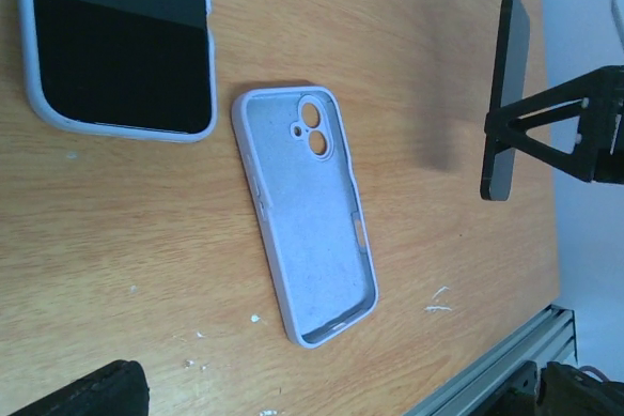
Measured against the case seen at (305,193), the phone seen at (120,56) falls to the left in the image.
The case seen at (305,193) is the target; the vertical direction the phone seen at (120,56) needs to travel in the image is down.
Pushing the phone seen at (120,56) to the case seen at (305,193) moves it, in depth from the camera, farther
